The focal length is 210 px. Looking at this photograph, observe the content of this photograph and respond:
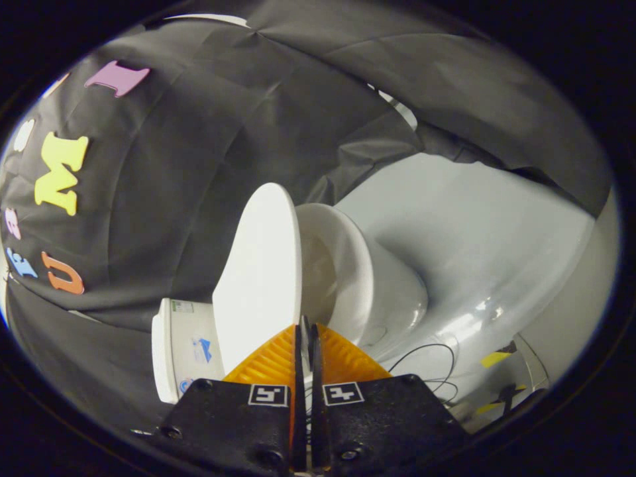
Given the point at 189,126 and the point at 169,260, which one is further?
the point at 169,260

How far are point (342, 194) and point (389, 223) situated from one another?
340 mm

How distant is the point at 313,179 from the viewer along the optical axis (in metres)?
1.010

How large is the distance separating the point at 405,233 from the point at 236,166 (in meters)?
0.742

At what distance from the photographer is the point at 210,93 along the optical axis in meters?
0.538

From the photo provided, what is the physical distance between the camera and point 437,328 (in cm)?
48.0

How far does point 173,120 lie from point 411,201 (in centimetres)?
98.3

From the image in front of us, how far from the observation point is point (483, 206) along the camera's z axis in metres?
0.514

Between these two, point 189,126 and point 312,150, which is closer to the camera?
point 189,126

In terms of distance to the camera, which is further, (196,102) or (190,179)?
(190,179)

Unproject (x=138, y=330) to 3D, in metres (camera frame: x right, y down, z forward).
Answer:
(-1.236, 0.738, 0.925)

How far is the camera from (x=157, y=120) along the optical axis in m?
0.503

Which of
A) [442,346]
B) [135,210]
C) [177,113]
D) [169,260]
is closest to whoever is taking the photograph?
[442,346]

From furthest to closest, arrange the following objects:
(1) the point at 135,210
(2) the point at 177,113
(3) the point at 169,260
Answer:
(3) the point at 169,260 → (1) the point at 135,210 → (2) the point at 177,113

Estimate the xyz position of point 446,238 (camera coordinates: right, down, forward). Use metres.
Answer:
(0.402, 0.000, 0.581)

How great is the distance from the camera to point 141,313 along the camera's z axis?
0.962 meters

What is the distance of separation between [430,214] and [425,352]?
1.647ft

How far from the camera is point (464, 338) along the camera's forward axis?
40.6 cm

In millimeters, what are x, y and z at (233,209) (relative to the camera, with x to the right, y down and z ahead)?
(-395, -157, 942)

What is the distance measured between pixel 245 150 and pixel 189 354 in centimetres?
86.5

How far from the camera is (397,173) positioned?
0.827 metres

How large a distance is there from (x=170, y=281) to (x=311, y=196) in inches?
38.27

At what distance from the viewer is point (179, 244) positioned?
0.896 metres
